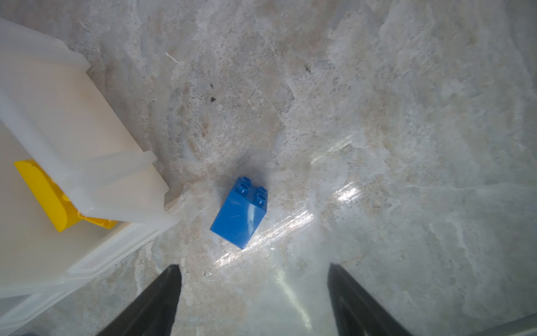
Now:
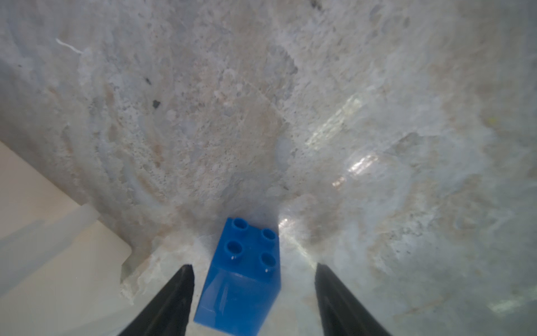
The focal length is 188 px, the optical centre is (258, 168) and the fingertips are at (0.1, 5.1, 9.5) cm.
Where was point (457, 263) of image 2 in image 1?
[370, 230]
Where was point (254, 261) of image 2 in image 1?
[253, 196]
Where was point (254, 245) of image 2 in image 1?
[254, 191]
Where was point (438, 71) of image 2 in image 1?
[363, 115]
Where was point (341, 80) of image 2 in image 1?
[316, 109]
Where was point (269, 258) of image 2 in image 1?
[262, 197]
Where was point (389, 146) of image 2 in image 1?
[337, 149]
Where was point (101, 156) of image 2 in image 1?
[168, 123]
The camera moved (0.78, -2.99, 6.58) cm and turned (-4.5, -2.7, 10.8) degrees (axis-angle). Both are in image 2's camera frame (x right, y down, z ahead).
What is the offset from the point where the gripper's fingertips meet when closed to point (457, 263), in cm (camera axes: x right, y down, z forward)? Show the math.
Same point in image 1: (370, 230)
Lens distortion: small
Corrected for the turn = (370, 230) rotated by (4.5, 2.7, -10.8) degrees = (389, 193)
Parallax in y = 193 - 263 = -70 px
Pixels from centre = 193 - 168 = 25 px
Depth = (focal length * move down - pixels from centre * move ahead) / parallax = (188 * (-2.99) - 25 * 6.58) / (-70) = (-562.12 - 164.5) / (-70) = -726.62 / (-70) = 10.4 cm
Right of the camera ~ 11.0 cm
Down from the camera ~ 4.9 cm
From the fingertips = (right, down, depth) - fingertips = (11.0, 4.9, 10.4) - (0.1, 5.1, 9.5) = (10.9, -0.2, 0.9) cm
Would closing now pinch that exact spot? no
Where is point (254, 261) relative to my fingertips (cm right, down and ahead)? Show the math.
Same point in image 1: (253, 196)
Lens distortion: small
Corrected for the turn = (253, 196) rotated by (4.5, 2.7, -10.8) degrees = (266, 181)
Parallax in y = 181 - 261 = -80 px
Pixels from centre = 181 - 168 = 13 px
Depth = (focal length * move down - pixels from centre * move ahead) / parallax = (188 * (-2.99) - 13 * 6.58) / (-80) = (-562.12 - 85.54) / (-80) = -647.66 / (-80) = 8.1 cm
Right of the camera ~ -0.2 cm
Down from the camera ~ 3.7 cm
From the fingertips = (right, down, depth) - fingertips = (-0.2, 3.7, 8.1) - (0.1, 5.1, 9.5) = (-0.3, -1.4, -1.4) cm
Would closing now pinch that exact spot? no
